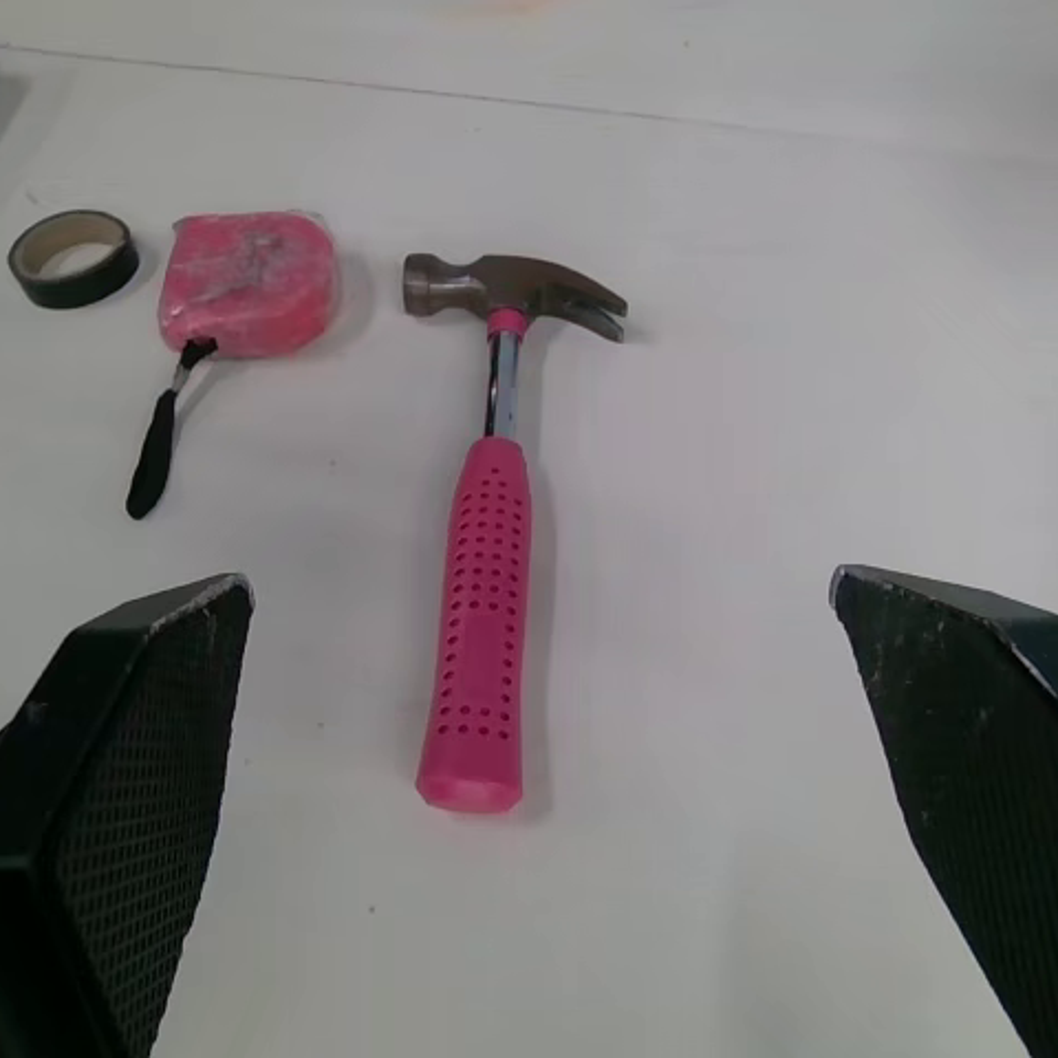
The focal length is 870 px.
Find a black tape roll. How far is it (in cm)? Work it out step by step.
Position in the image: (71, 230)
Opposite edges: (21, 285), (129, 231)
Size in pixels = √((129 − 21)² + (285 − 231)²) = 121 px
True size ≈ 4.4 cm
Depth = focal length × true size / size in pixels = 870 × 4.4 / 121 = 31.6 cm
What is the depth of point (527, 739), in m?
0.21
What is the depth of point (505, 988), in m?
0.18
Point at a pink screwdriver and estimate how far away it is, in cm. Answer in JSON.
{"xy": [472, 754], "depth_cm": 19.6}
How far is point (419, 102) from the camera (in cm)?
36.7
